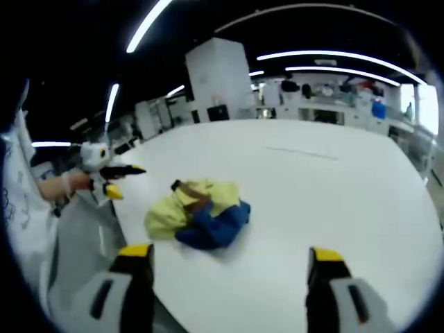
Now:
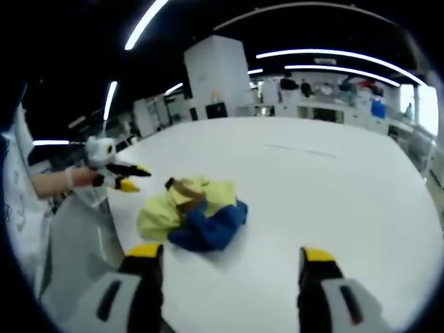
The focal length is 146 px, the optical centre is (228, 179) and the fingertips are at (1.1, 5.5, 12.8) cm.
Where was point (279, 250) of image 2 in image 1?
[281, 248]
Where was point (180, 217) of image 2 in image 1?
[186, 217]
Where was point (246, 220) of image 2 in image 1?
[249, 219]
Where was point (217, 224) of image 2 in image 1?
[222, 223]
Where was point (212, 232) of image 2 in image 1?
[217, 230]
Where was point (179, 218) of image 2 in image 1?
[186, 218]
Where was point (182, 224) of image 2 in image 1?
[188, 223]
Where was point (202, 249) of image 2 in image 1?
[208, 247]
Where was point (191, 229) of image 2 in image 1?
[197, 229]
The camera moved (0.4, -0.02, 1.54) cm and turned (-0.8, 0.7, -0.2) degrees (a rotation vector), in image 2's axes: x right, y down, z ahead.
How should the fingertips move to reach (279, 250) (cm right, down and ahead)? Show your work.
Same point in image 1: (281, 248)
Lens distortion: too large to triangulate
Estimated depth ≈ 19.6 cm
Right of the camera ≈ 7.8 cm
Down from the camera ≈ 10.7 cm
Offset = (right, down, depth) - fingertips = (7.8, 10.7, 19.6) - (1.1, 5.5, 12.8) = (6.7, 5.2, 6.8) cm
Between the fingers? no
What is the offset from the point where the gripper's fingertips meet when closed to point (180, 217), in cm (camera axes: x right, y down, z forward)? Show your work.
Same point in image 1: (186, 217)
Lens distortion: small
Corrected for the turn = (186, 217) rotated by (0.8, -0.7, 0.2) degrees = (184, 215)
Shift in x = 184 - 180 = 4 px, too small to triangulate
Estimated depth ≈ 24.9 cm
Right of the camera ≈ -8.8 cm
Down from the camera ≈ 6.8 cm
Offset = (right, down, depth) - fingertips = (-8.8, 6.8, 24.9) - (1.1, 5.5, 12.8) = (-9.9, 1.3, 12.1) cm
Between the fingers? no
